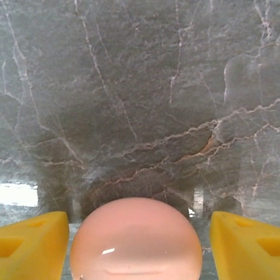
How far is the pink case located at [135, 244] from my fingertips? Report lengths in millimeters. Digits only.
17
